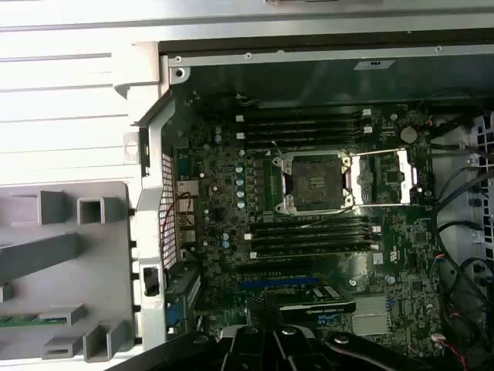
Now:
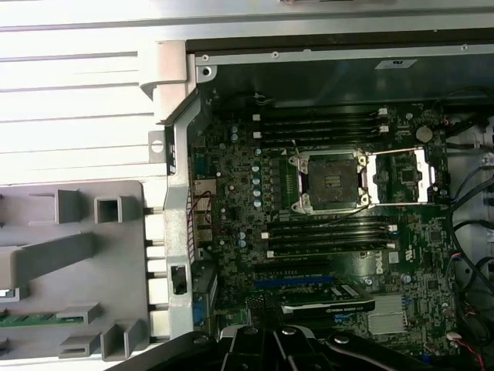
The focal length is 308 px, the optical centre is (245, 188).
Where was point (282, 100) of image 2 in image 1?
[265, 101]
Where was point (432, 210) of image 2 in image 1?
[417, 211]
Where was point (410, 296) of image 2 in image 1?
[394, 297]
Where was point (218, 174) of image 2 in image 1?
[202, 175]
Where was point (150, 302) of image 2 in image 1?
[135, 303]
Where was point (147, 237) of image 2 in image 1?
[132, 238]
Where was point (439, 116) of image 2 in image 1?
[424, 117]
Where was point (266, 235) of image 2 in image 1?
[249, 236]
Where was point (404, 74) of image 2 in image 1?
[387, 75]
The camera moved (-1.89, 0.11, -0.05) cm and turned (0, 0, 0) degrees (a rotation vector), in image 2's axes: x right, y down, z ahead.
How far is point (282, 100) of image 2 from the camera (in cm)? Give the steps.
Same point in image 1: (265, 101)
Lens distortion: small
With the camera's turn undone = (265, 101) rotated by (0, 0, 0) degrees = (265, 101)
Disparity in x = 265 − 282 = -17 px
Pixels from centre = 265 − 245 = 20 px
Depth = (focal length × move right − pixels from centre × move ahead) ÷ disparity = (308 × (-1.89) − 20 × (-0.05)) ÷ (-17) = (-582.12 − (-1)) ÷ (-17) = -581.12 ÷ (-17) = 34.2 cm
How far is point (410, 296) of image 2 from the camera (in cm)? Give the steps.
Same point in image 1: (394, 297)
Lens distortion: small
With the camera's turn undone = (394, 297) rotated by (0, 0, 0) degrees = (394, 297)
Disparity in x = 394 − 410 = -16 px
Pixels from centre = 394 − 245 = 149 px
Depth = (focal length × move right − pixels from centre × move ahead) ÷ disparity = (308 × (-1.89) − 149 × (-0.05)) ÷ (-16) = (-582.12 − (-7.45)) ÷ (-16) = -574.67 ÷ (-16) = 35.9 cm
